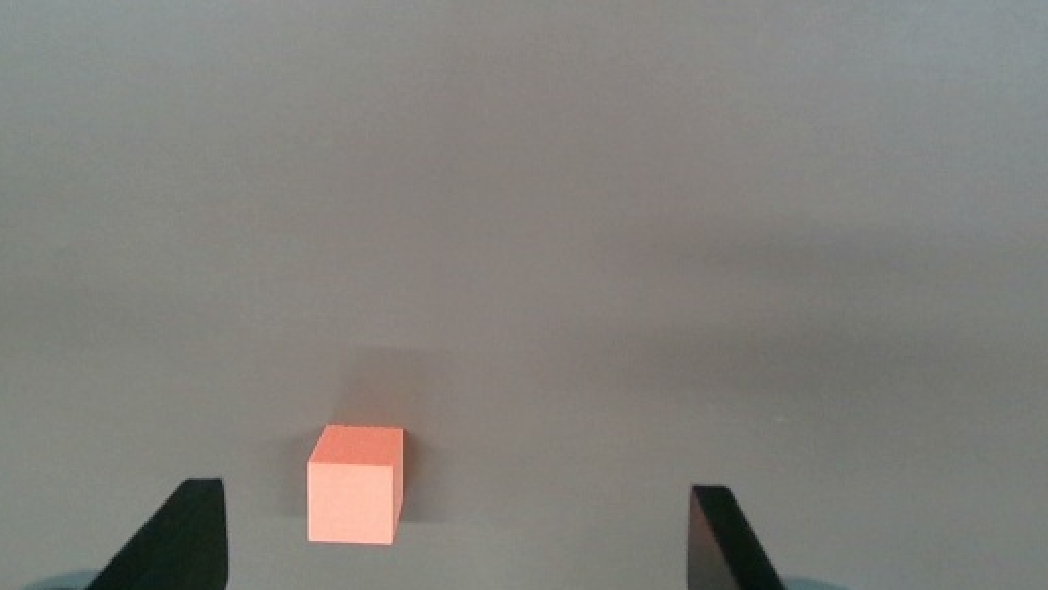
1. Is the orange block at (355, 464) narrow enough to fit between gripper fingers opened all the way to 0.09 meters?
Yep.
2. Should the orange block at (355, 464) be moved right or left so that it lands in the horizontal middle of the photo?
right
